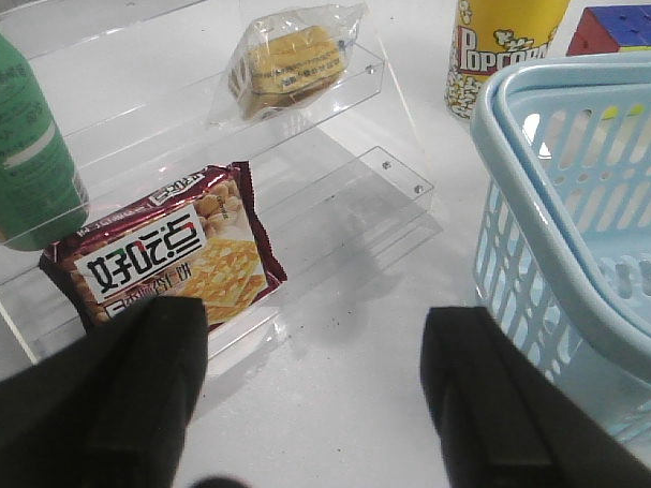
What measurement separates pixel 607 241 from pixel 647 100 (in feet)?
0.48

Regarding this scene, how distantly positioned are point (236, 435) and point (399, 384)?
0.12 m

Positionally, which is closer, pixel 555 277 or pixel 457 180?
pixel 555 277

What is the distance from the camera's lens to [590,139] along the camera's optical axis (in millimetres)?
385

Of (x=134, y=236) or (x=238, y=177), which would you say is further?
(x=238, y=177)

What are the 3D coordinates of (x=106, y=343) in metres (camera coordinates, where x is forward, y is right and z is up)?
(0.091, -0.037, -0.017)

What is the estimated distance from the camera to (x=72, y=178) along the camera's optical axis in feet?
1.13

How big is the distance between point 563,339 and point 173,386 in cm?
26.7

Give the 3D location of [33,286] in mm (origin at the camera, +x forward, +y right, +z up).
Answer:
(454, -249, -36)

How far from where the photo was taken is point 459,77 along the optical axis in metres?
0.57

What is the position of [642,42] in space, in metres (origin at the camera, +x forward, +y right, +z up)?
(0.541, 0.329, 0.209)

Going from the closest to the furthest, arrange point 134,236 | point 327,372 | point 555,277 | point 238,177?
point 555,277 < point 134,236 < point 238,177 < point 327,372

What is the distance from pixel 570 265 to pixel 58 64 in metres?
0.68

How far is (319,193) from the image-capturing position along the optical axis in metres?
0.53

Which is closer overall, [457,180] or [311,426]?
[311,426]

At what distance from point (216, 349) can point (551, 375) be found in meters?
0.24

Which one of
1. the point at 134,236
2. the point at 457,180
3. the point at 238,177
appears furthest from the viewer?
the point at 457,180

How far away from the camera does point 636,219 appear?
457 millimetres

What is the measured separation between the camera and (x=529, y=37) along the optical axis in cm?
50.4

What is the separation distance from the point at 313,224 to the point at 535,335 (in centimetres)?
23.4

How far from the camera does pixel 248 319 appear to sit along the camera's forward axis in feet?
1.43

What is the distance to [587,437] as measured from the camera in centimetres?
7.6

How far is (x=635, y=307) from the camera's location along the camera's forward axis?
438 millimetres
